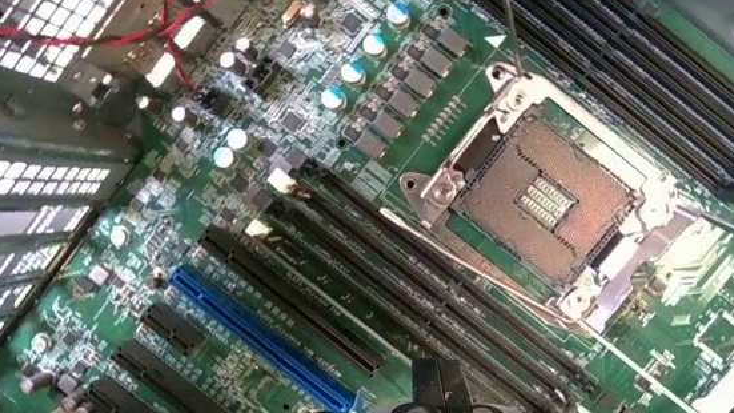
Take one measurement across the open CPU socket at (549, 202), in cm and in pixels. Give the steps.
Physical size ≈ 8.4 cm
Opposite edges: (467, 135), (633, 270)
Size in pixels = √((633 − 467)² + (270 − 135)²) = 214 px
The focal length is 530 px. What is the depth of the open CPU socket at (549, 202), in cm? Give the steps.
Depth = focal length × physical size / size in pixels = 530 × 8.4 / 214 = 20.8 cm
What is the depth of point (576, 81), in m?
0.208
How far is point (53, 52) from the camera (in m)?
0.170
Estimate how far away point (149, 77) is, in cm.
20.0
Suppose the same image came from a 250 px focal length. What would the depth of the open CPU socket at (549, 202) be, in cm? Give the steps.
Depth = focal length × physical size / size in pixels = 250 × 8.4 / 214 = 9.8 cm
